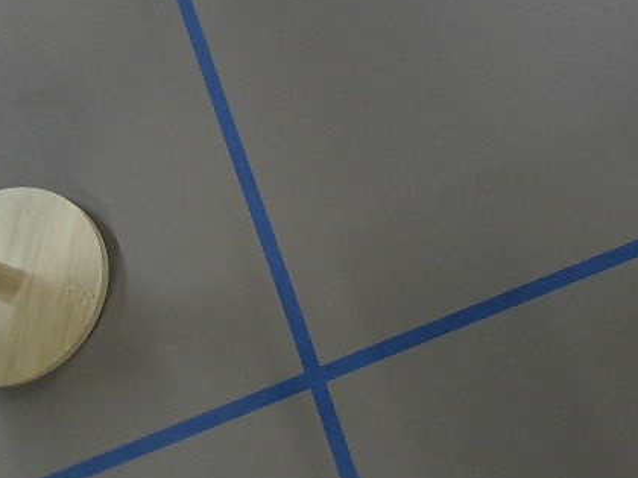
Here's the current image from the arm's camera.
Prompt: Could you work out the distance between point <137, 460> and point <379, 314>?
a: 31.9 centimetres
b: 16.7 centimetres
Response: b: 16.7 centimetres

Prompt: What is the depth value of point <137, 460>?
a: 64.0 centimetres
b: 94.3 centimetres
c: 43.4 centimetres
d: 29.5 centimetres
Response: c: 43.4 centimetres

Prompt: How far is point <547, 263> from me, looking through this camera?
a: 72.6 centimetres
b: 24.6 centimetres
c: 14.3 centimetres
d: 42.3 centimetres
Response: d: 42.3 centimetres

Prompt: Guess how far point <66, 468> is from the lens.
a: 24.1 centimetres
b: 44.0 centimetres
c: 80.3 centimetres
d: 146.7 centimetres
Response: b: 44.0 centimetres

